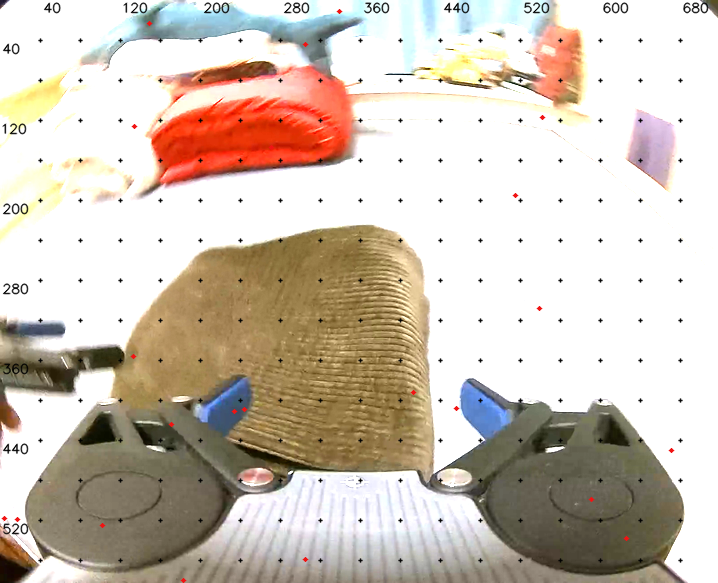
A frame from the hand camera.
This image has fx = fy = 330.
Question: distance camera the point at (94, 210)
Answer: 879 mm

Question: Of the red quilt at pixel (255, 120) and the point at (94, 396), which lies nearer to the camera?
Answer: the point at (94, 396)

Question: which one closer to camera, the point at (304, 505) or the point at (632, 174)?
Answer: the point at (304, 505)

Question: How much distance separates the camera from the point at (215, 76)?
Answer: 762 mm

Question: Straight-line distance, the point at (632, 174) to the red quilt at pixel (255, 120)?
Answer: 1079 mm

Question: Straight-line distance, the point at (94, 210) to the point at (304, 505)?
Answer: 1297 mm

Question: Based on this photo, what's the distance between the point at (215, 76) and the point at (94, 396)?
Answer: 911 mm

